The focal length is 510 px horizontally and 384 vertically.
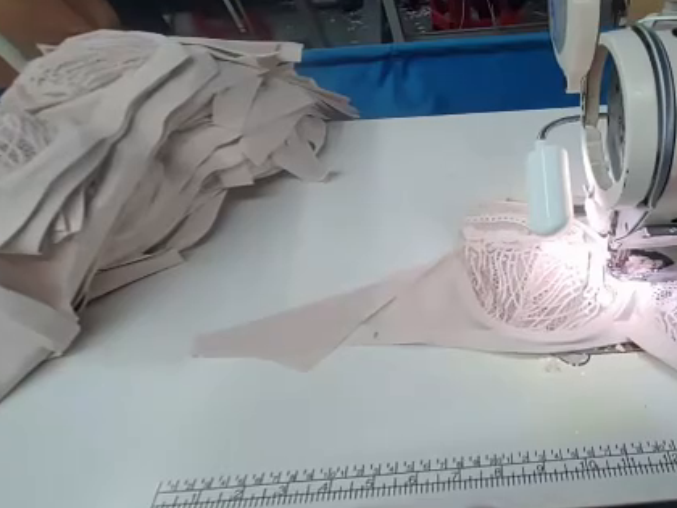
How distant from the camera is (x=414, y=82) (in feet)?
2.689

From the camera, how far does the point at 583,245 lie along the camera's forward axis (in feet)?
1.266

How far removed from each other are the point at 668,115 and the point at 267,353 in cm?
34.2

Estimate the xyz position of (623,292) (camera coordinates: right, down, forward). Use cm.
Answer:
(21.5, 4.0, 35.0)

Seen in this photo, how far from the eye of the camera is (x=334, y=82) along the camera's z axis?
0.868 meters

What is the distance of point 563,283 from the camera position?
0.356m

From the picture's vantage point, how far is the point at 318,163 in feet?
1.915

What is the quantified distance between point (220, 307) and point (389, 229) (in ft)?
0.531

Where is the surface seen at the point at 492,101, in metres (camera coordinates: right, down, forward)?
(0.240, -0.324, 0.779)

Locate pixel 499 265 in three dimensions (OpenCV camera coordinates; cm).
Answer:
(12.8, 1.2, 39.6)

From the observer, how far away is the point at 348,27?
2.722 metres

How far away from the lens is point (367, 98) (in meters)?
0.864

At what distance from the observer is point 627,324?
0.322m

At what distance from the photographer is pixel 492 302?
1.246 ft
